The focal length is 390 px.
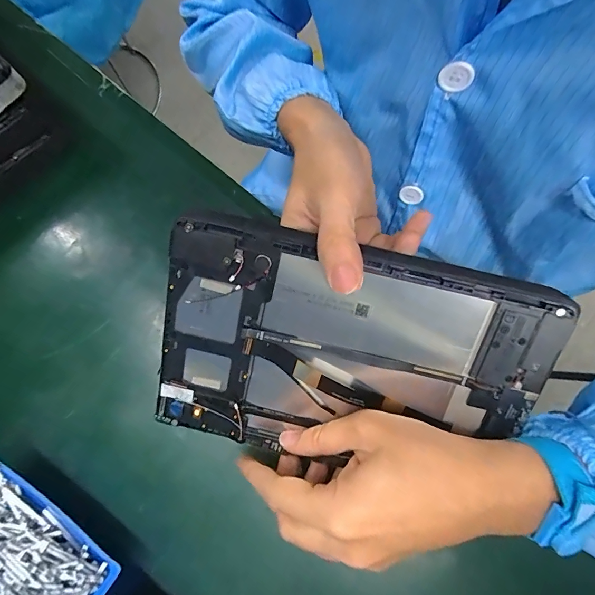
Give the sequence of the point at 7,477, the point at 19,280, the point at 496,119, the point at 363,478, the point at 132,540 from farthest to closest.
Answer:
the point at 19,280 > the point at 132,540 > the point at 7,477 > the point at 496,119 > the point at 363,478

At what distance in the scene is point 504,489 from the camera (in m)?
0.199

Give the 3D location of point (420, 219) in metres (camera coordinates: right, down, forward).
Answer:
(0.077, -0.049, 0.240)

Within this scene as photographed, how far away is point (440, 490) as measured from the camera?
0.202 metres

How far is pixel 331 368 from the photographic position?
26.0 cm

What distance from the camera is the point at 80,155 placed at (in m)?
0.350

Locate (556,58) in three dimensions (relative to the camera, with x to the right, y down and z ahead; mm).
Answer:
(133, -123, 196)

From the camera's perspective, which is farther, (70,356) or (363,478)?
(70,356)

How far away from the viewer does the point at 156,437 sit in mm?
304

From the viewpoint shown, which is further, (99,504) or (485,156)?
(99,504)

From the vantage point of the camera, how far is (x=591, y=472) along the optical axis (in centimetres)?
20.3

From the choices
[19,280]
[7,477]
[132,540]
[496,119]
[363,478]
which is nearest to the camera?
[363,478]

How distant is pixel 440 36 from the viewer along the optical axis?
22.6 cm

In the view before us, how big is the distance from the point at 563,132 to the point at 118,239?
12.94 inches

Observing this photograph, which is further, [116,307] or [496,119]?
[116,307]

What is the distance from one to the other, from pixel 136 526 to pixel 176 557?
1.48 inches

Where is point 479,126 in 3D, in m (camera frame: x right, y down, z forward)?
(0.116, -0.109, 0.244)

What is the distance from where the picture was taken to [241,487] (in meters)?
0.296

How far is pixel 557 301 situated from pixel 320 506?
0.176 meters

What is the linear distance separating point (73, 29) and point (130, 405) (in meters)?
0.799

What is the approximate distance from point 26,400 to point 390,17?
394 mm

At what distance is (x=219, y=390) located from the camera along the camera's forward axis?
0.268 metres

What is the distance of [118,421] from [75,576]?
0.098 metres
